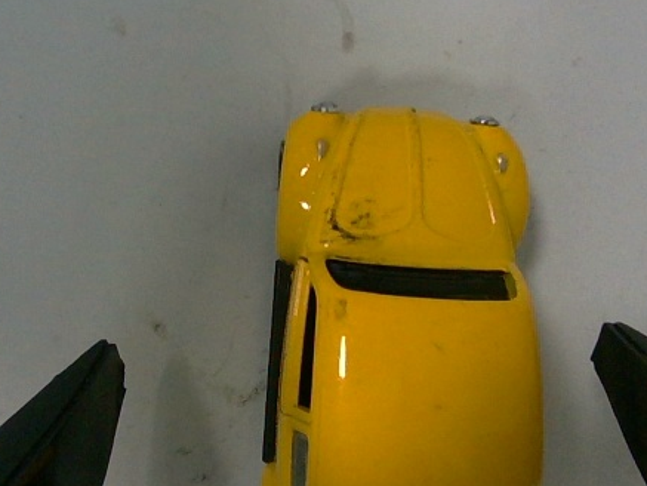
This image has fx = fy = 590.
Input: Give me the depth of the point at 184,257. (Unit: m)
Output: The depth of the point at 184,257 is 0.122 m.
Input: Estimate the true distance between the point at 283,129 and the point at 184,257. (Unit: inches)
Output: The vector from the point at 283,129 to the point at 184,257 has a length of 1.4 in.
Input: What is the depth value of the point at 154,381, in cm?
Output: The z-distance from the camera to the point at 154,381 is 11.7 cm.
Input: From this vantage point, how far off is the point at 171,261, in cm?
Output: The z-distance from the camera to the point at 171,261 is 12.2 cm.
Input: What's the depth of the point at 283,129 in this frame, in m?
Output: Relative to the camera, the point at 283,129 sits at a depth of 0.133 m.
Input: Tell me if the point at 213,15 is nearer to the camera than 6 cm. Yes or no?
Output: no
